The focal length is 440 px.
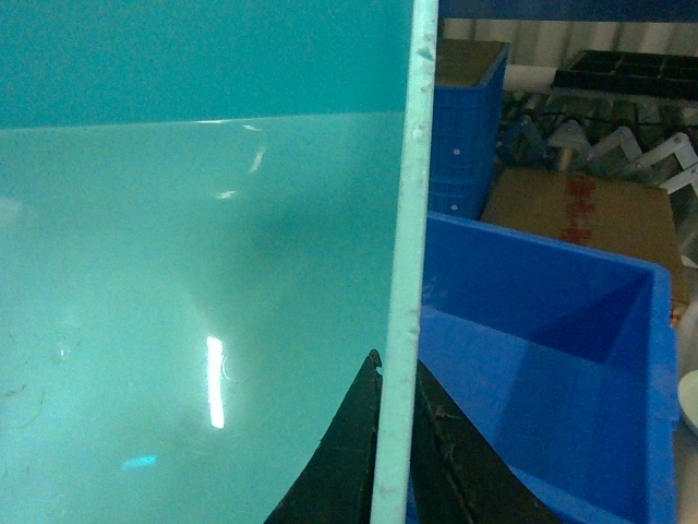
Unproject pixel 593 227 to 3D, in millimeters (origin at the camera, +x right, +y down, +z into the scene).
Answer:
(539, -98, 1000)

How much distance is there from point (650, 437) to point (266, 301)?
0.33 metres

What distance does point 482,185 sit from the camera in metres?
1.12

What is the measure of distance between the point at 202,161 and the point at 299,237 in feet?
0.18

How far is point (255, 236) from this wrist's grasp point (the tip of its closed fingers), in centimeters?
9.2

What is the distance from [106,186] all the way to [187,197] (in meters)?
0.04

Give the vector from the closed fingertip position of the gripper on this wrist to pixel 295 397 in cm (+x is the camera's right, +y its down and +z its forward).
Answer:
(-3.1, 2.2, 5.2)

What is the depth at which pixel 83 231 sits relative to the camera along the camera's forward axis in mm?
187

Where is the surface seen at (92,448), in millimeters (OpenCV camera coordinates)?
(-100, 67, 163)

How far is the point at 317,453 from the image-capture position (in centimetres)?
7.0

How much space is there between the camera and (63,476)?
16.1cm

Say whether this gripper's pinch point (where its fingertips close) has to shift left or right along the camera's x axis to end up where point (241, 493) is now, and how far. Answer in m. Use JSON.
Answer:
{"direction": "left", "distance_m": 0.049}

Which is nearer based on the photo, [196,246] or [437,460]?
[437,460]

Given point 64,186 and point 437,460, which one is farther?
point 64,186

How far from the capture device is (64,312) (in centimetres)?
18.0

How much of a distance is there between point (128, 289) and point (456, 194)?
89.7 centimetres

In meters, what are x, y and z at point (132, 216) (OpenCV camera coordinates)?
(-0.095, -0.023, 0.183)

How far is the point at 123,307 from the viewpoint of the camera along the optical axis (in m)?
0.18

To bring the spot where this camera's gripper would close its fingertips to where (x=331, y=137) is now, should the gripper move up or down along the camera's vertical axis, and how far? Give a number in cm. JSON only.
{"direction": "up", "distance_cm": 7.5}

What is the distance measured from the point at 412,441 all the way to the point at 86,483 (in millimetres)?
141

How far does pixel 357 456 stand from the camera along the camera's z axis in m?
0.07

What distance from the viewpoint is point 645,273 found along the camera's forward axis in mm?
518

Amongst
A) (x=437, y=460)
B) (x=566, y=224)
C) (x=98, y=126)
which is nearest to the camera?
(x=437, y=460)

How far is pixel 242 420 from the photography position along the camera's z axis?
0.15m

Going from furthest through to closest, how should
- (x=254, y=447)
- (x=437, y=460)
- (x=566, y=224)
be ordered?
(x=566, y=224) → (x=254, y=447) → (x=437, y=460)

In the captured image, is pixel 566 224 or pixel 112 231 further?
pixel 566 224

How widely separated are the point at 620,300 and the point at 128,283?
1.833 feet
